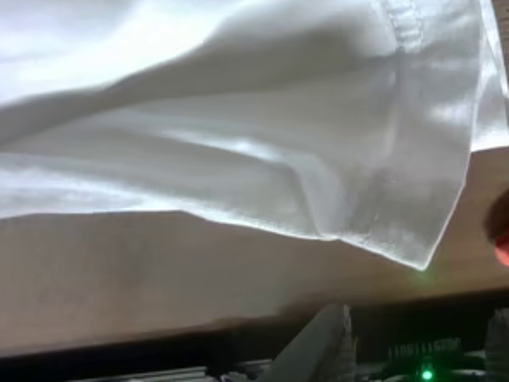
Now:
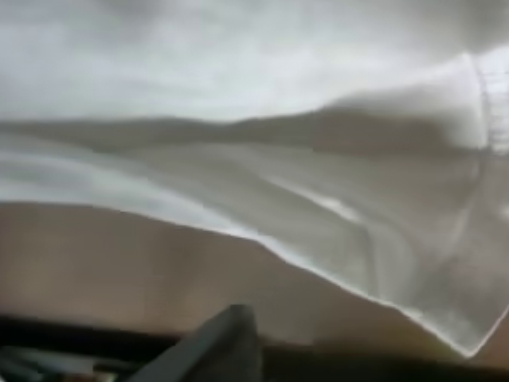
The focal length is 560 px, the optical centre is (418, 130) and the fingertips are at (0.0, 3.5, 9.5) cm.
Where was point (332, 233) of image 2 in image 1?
[254, 179]
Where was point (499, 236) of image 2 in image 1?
[431, 143]
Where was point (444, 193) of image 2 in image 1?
[362, 109]
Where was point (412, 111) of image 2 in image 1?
[305, 22]
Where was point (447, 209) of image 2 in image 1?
[370, 126]
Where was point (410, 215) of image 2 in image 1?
[330, 139]
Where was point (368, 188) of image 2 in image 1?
[279, 119]
